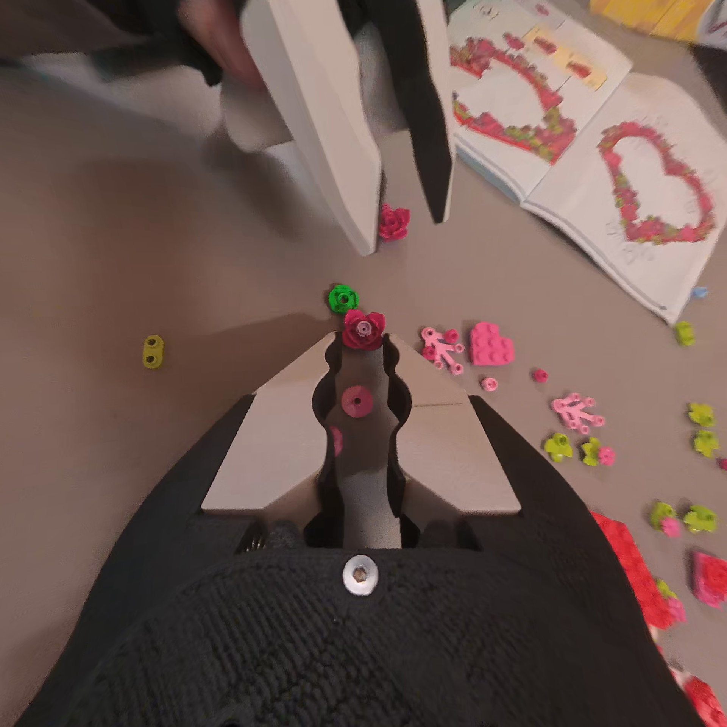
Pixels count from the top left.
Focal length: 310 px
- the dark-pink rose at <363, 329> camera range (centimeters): 14.8
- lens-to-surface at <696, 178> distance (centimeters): 22.3
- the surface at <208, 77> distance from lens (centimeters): 11.9
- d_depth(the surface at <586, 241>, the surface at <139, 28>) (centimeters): 6.2
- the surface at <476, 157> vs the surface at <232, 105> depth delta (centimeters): 8.8
